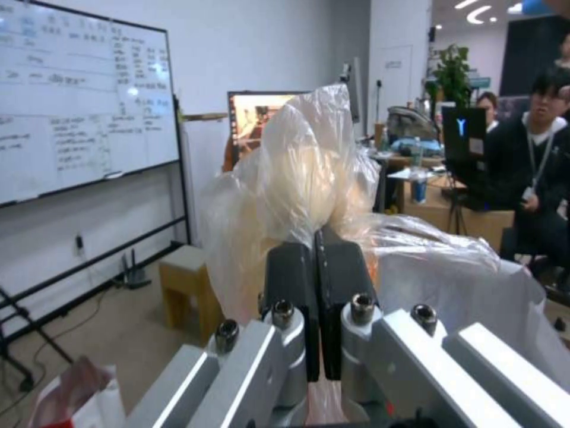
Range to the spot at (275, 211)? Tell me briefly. Roughly 14 centimetres.
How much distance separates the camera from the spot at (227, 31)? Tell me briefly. Depth: 319 centimetres.
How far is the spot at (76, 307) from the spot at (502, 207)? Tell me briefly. Looks like 291 centimetres.
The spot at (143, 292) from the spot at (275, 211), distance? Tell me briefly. They're about 261 centimetres apart.
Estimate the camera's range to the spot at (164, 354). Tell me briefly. Somewhere near 184 centimetres.
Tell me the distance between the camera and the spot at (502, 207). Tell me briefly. Depth: 144 centimetres.
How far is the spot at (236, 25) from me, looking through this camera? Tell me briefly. Depth: 329 centimetres.
